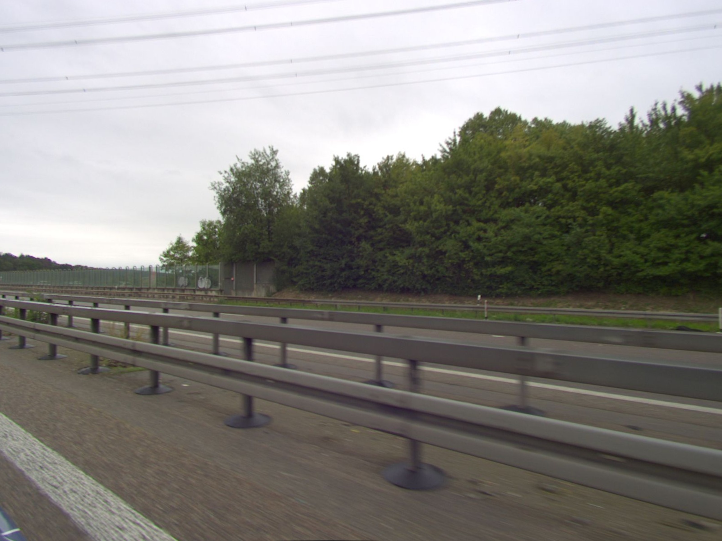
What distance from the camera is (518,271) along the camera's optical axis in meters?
29.3

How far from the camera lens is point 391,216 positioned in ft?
111

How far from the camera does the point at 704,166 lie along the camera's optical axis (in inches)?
1014

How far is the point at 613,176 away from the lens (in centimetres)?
2763

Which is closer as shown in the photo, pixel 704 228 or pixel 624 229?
pixel 704 228

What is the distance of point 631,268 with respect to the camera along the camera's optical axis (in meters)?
26.1

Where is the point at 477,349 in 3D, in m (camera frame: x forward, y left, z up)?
(11.20, -2.82, -1.87)

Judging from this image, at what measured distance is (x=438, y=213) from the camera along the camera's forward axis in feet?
100

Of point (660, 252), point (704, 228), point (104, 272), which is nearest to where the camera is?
point (704, 228)

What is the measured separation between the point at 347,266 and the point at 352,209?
4.40 meters

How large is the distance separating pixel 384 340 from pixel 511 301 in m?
18.7

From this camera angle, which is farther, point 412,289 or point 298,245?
point 298,245

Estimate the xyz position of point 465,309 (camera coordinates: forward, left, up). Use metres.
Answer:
(26.08, -5.89, -2.15)

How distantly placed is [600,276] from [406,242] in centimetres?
1307

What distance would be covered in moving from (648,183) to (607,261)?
20.4 ft

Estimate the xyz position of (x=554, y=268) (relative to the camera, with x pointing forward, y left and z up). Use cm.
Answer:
(2824, -1169, 14)

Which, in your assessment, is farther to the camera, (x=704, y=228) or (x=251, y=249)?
(x=251, y=249)

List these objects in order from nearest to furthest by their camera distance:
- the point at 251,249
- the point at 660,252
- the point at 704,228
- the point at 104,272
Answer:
the point at 704,228 < the point at 660,252 < the point at 251,249 < the point at 104,272

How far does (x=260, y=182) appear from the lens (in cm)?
4300

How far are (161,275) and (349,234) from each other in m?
25.1

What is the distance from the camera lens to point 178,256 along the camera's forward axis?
5303cm

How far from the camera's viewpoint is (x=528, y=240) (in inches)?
1148

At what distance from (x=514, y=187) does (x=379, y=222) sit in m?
9.93
